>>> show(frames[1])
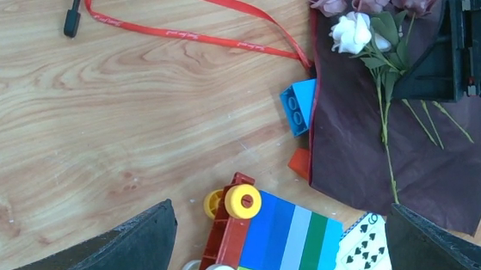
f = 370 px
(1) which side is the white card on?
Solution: right
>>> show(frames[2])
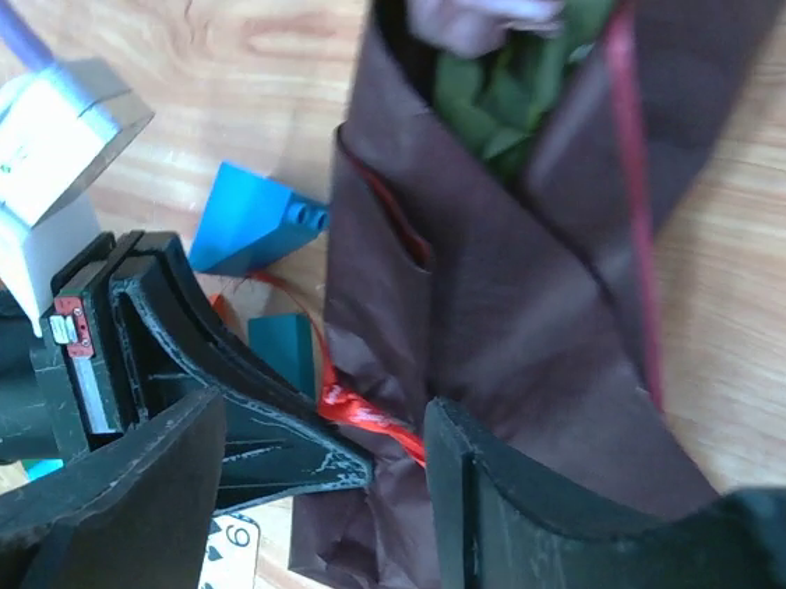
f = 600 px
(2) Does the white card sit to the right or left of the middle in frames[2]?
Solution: left
